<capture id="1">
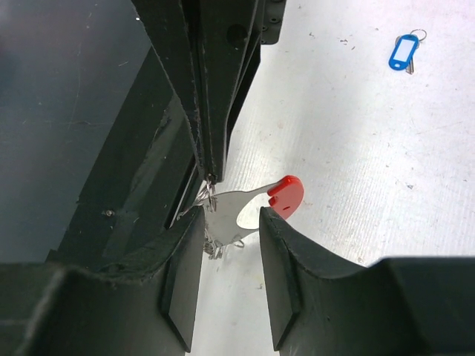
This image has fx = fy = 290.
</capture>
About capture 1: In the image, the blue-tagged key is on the right.
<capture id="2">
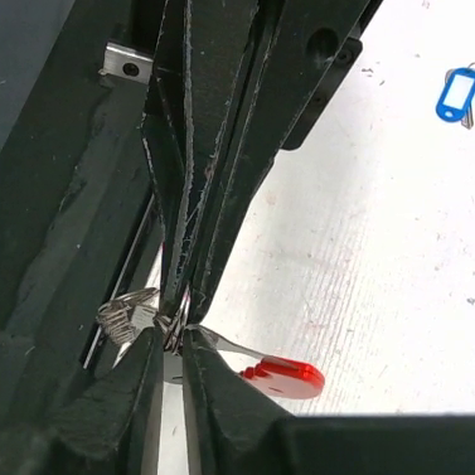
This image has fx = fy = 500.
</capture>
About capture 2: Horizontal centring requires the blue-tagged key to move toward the left.
